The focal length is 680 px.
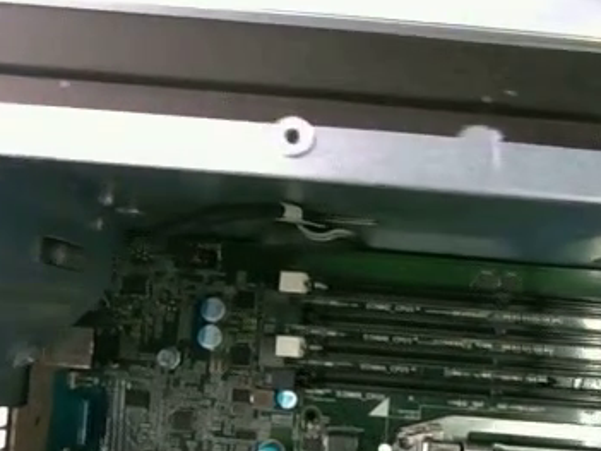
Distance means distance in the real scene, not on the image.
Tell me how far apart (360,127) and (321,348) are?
0.487ft

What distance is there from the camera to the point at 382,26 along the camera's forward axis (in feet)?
0.88

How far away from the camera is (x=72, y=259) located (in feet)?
0.52

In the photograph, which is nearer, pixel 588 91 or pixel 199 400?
pixel 588 91

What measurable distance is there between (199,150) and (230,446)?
0.16 meters

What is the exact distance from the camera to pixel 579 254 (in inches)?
7.97

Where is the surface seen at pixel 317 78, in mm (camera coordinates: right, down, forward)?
(2, -18, 84)

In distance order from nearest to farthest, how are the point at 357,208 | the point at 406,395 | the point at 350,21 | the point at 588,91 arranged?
1. the point at 588,91
2. the point at 357,208
3. the point at 406,395
4. the point at 350,21

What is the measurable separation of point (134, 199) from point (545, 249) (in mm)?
119

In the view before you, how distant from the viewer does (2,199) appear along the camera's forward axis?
0.394ft

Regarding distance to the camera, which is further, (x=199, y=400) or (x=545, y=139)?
(x=199, y=400)

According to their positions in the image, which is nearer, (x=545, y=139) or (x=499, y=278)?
(x=545, y=139)

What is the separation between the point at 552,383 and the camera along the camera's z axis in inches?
8.64

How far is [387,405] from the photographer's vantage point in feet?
0.73

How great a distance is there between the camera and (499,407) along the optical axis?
220 millimetres

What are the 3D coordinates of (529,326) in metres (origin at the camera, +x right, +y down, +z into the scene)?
(0.077, 0.034, 0.222)

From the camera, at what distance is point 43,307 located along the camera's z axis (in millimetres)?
156

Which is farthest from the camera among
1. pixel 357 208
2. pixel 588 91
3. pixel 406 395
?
pixel 406 395

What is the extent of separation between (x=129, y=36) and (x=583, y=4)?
22.9 centimetres

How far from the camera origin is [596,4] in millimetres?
264

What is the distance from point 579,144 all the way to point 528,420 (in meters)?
0.16

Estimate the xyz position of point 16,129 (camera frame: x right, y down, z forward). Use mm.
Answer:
(-35, -12, 86)

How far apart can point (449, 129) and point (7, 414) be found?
161 mm
